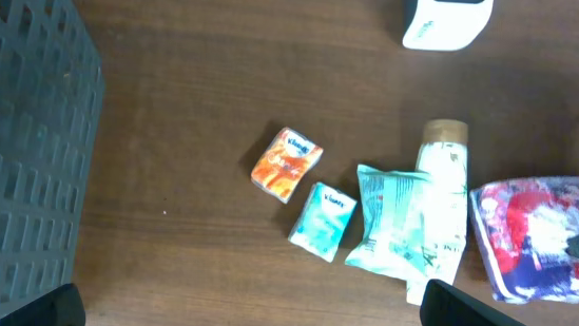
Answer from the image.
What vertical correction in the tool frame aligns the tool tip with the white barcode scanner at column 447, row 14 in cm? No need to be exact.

7 up

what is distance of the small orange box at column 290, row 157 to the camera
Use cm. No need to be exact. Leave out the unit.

40

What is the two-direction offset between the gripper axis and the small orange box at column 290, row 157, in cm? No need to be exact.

4 right, 8 down

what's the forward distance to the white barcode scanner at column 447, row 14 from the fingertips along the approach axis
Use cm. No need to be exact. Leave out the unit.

38

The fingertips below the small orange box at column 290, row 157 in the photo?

Yes

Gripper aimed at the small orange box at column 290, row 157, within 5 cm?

No

